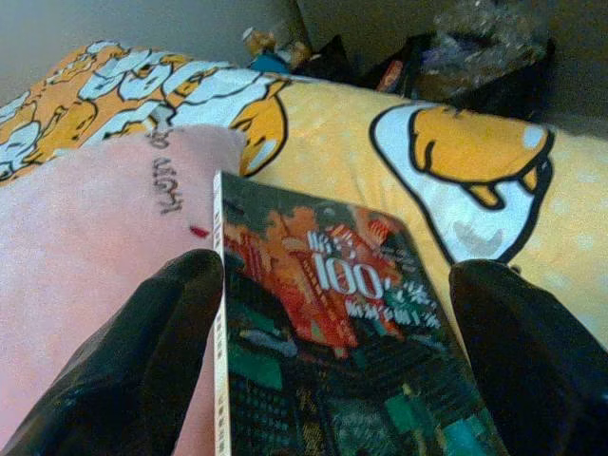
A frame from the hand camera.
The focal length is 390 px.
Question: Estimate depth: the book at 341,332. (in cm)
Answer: 19.6 cm

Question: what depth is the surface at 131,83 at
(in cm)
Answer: 71.1 cm

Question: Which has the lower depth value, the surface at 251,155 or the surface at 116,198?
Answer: The surface at 116,198

